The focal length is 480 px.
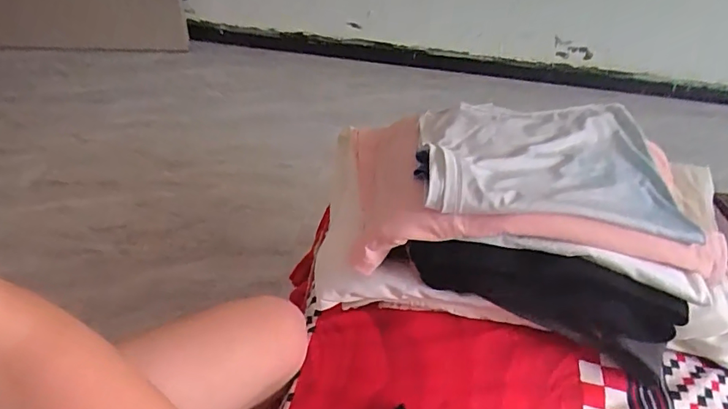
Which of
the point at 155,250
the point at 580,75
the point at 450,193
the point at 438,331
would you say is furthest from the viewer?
the point at 580,75

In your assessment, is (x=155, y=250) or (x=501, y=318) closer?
(x=501, y=318)

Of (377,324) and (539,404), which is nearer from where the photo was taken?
(539,404)

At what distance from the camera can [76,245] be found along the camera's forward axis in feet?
4.278

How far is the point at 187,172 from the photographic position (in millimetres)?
1623

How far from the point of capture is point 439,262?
1.675ft

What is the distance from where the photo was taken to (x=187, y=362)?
0.448 meters

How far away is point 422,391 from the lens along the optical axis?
511 mm

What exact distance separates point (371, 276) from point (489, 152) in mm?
205

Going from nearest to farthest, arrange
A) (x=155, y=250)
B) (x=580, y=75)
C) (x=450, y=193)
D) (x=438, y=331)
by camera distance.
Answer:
(x=450, y=193), (x=438, y=331), (x=155, y=250), (x=580, y=75)

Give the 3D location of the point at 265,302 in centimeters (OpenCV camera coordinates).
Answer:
(-11.0, 10.9, 53.6)

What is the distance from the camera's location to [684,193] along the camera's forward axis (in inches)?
25.87

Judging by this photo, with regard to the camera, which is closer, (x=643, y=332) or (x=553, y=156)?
(x=643, y=332)

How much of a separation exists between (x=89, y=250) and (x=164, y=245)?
20.5 cm

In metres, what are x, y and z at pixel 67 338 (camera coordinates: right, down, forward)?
(-0.193, 0.087, 0.312)

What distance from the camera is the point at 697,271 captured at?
1.696 feet

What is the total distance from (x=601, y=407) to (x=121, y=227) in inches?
49.38

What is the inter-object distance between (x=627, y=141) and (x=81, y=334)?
62.3cm

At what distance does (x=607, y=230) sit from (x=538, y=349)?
162 millimetres

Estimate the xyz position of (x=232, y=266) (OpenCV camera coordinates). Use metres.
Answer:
(-0.337, 0.158, 1.233)

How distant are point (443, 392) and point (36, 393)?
0.367m

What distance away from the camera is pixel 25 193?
1.470 metres

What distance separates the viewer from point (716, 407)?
52.8cm
